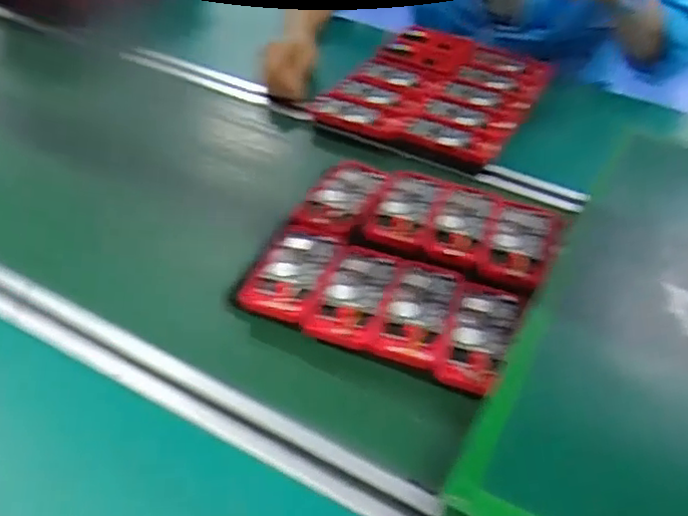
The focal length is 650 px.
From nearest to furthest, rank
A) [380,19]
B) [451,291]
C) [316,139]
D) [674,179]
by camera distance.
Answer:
[451,291], [316,139], [674,179], [380,19]

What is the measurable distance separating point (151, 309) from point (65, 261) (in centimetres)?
18.9

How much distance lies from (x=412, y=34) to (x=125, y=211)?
0.598 m

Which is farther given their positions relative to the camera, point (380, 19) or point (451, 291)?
point (380, 19)

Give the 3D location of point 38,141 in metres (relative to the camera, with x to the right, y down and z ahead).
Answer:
(-0.555, -0.212, 1.183)

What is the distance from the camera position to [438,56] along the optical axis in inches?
41.81

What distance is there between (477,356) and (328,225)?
0.745 ft

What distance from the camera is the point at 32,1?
1.213m

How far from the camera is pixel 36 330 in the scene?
0.616 metres

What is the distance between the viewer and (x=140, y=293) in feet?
3.935

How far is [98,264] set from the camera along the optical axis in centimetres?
120.2

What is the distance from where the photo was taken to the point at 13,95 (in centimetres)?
117.4

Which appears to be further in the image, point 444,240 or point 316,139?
point 316,139

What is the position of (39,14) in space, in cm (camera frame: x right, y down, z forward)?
(-56.7, -45.3, 121.3)

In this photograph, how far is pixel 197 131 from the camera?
3.699 feet

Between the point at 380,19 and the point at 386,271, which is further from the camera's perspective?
the point at 380,19

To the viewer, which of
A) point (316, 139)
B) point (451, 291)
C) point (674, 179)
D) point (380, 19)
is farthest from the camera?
point (380, 19)

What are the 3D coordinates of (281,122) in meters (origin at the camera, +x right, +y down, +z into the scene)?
(-0.093, -0.200, 0.967)

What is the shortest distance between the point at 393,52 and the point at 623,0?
35.4 cm

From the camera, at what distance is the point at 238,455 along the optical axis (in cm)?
55.5

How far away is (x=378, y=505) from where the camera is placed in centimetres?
49.7

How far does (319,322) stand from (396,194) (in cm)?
22.3
